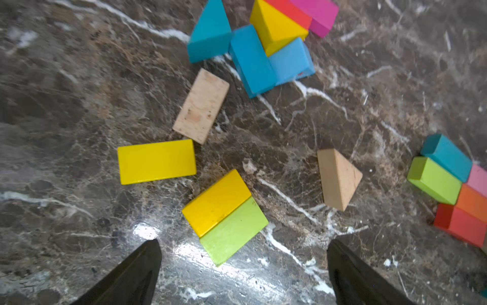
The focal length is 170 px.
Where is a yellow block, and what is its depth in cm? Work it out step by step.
Location: (156, 161)
Edges: (119, 166), (194, 157)
Size in pixels = sqrt((194 - 119)^2 + (166 - 157)^2) = 76 px
Physical size: about 6.1 cm
Distance = focal length * physical size / size in pixels = 170 * 6.1 / 76 = 13.6 cm
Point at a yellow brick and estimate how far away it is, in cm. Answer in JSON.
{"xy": [278, 30], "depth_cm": 15.7}
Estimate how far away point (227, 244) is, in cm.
15.5
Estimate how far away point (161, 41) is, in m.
0.165
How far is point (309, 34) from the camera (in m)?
0.197
